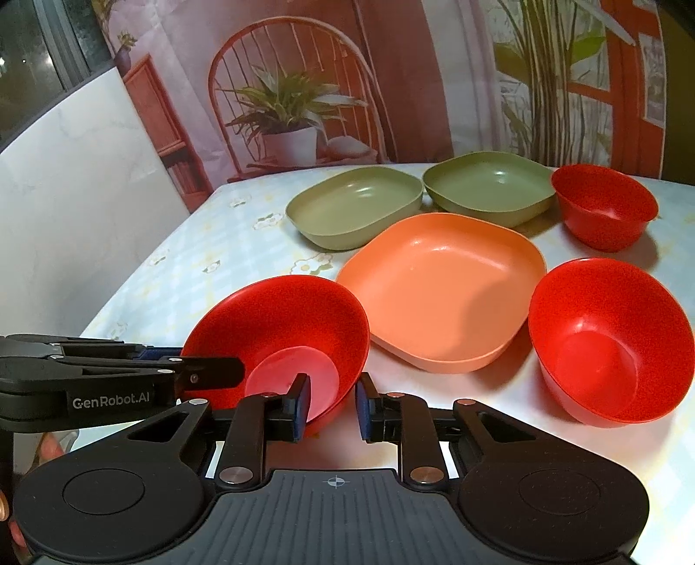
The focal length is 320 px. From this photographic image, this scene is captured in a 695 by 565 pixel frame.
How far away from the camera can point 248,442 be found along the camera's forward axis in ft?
0.23

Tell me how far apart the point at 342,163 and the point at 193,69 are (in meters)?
0.43

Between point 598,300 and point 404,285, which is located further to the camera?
point 404,285

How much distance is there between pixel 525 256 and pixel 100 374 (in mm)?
275

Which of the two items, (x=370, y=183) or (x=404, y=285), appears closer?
(x=404, y=285)

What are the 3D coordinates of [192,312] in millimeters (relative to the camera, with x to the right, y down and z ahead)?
(-156, 10, 342)

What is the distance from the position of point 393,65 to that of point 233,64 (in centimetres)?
34.2

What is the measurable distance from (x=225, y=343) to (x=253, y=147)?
630mm

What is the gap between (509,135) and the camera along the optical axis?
0.42 metres

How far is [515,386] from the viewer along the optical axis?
0.18 meters

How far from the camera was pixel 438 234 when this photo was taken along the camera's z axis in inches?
11.02

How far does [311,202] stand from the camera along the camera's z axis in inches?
15.90

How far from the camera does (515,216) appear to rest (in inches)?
10.12

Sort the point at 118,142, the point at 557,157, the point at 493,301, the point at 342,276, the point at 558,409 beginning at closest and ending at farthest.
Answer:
1. the point at 558,409
2. the point at 493,301
3. the point at 342,276
4. the point at 557,157
5. the point at 118,142

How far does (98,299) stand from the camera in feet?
3.28

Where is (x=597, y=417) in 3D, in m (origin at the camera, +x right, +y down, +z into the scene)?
(0.118, 0.051, 0.102)

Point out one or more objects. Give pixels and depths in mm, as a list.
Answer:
- white wall (65, 217): 801 mm
- large red bowl (282, 322): 204 mm
- orange plate (443, 287): 251 mm

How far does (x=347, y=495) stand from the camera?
0.05m
